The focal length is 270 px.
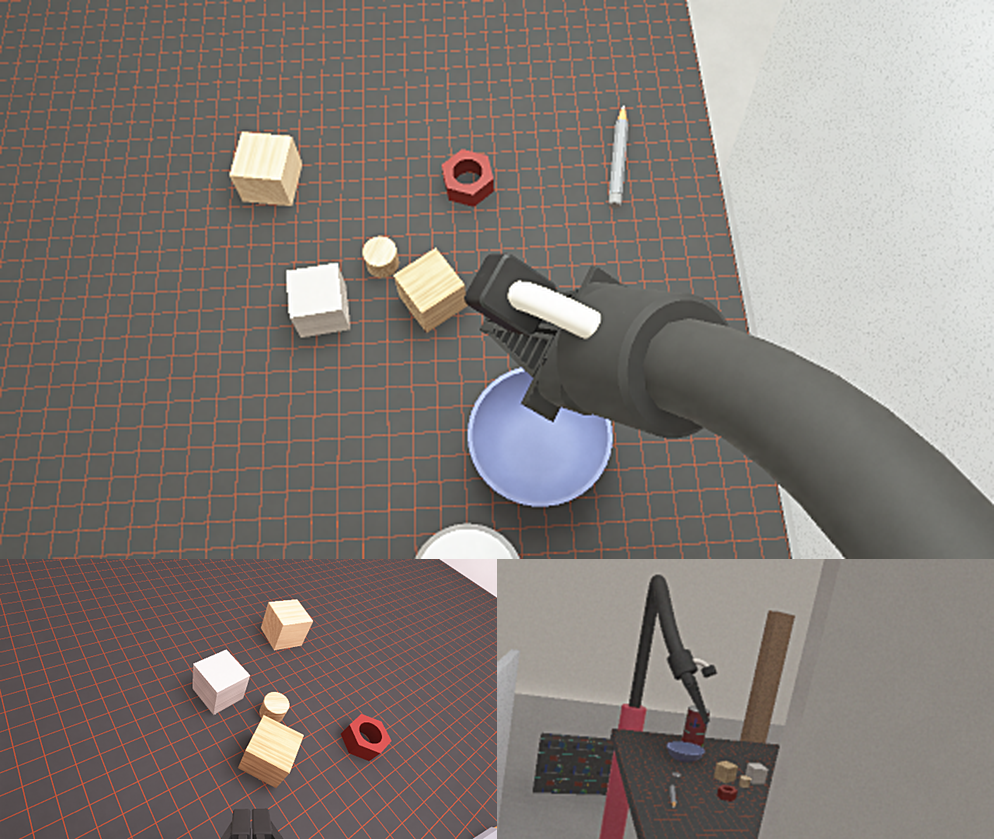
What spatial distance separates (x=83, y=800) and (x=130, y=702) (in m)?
0.093

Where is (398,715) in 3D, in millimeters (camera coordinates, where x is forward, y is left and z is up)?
(322, -178, -20)

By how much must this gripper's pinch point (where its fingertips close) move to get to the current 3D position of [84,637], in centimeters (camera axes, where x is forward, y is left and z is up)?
(19.1, 18.1, 11.9)

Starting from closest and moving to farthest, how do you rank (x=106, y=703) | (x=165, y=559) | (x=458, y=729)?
(x=106, y=703) < (x=458, y=729) < (x=165, y=559)

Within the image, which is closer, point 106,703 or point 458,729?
point 106,703

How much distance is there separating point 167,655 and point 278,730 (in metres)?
0.159

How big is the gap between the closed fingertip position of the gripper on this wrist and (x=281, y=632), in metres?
0.252

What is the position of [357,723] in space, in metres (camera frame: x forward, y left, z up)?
(0.277, -0.111, -0.025)

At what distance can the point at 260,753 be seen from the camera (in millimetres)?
217

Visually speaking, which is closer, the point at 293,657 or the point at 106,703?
the point at 106,703

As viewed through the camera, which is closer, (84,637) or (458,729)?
(84,637)

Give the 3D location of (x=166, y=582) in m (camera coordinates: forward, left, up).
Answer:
(0.381, 0.116, 0.162)

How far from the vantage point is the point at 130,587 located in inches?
14.19

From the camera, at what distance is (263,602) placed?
0.398 m

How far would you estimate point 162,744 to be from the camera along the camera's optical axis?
24.6cm

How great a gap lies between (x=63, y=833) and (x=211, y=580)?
0.351 m

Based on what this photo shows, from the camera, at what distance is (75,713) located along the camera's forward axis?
248 mm

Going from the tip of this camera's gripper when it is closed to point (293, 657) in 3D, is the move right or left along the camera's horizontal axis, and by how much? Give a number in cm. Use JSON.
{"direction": "right", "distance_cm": 5.6}

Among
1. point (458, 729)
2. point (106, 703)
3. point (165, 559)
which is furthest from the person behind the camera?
point (165, 559)

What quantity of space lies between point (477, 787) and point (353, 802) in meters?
0.148

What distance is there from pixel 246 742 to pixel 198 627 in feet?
0.538

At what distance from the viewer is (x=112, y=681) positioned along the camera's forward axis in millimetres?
274

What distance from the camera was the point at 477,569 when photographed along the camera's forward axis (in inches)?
22.48

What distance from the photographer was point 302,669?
33.5 cm

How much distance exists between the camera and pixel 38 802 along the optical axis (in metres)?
0.203

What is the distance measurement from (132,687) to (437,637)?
1.492ft
